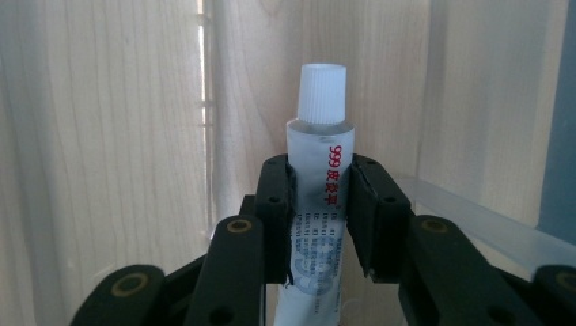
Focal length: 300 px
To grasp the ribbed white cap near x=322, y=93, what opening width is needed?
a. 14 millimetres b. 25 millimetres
a.

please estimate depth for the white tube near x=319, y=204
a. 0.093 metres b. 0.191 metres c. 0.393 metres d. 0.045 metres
a.

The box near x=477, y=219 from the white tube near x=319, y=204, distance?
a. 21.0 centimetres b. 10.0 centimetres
b.

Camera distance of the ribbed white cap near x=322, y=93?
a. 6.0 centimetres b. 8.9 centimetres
b.

